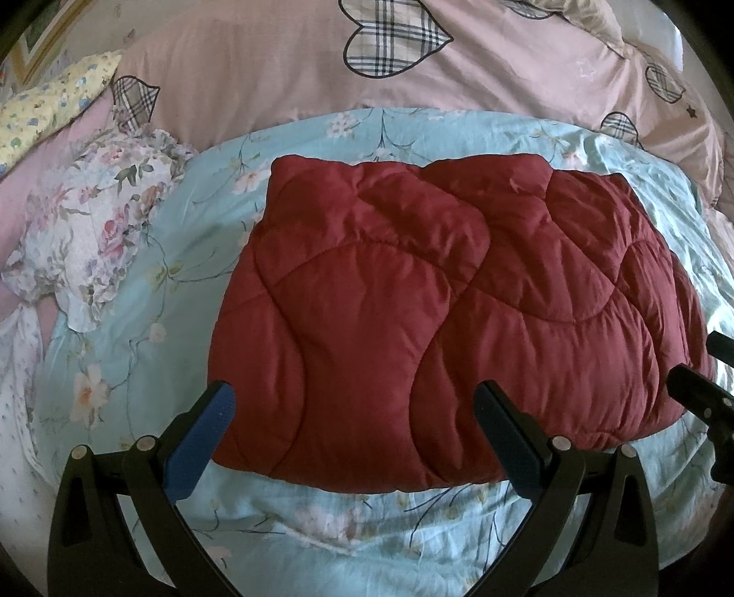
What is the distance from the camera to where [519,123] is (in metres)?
0.392

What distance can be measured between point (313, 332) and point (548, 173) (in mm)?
269

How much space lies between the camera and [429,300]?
6.65 inches

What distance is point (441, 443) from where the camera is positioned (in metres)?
0.132

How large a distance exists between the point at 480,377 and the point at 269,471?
14.5cm

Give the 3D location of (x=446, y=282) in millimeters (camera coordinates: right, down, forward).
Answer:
(57, -11, 174)

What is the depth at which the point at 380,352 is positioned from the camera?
0.519 ft

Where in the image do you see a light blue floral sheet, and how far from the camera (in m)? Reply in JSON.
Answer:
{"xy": [192, 256], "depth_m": 0.344}

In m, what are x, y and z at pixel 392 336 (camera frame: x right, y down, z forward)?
(0.020, 0.021, 0.161)

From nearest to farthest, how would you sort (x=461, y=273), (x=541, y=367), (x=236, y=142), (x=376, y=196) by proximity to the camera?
(x=541, y=367) → (x=461, y=273) → (x=376, y=196) → (x=236, y=142)

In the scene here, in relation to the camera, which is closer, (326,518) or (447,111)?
(326,518)

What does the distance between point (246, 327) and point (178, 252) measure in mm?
269

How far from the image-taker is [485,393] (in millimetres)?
93

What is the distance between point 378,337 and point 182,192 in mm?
484

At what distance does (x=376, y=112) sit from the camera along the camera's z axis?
0.415 m

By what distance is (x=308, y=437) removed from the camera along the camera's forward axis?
0.148 metres

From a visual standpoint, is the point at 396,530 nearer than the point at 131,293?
Yes

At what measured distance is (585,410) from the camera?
115 millimetres
